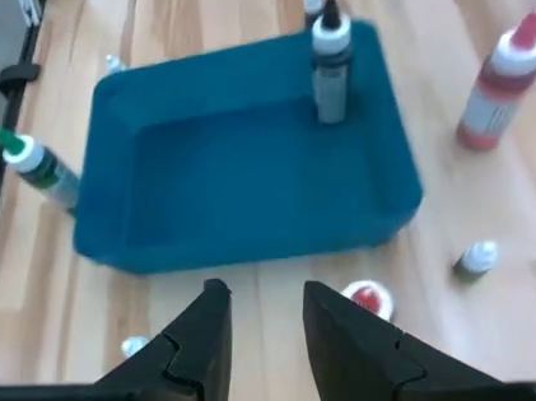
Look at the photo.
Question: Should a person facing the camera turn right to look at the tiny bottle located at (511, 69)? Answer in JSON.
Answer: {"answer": "no"}

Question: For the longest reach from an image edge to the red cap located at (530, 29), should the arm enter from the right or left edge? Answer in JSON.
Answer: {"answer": "left"}

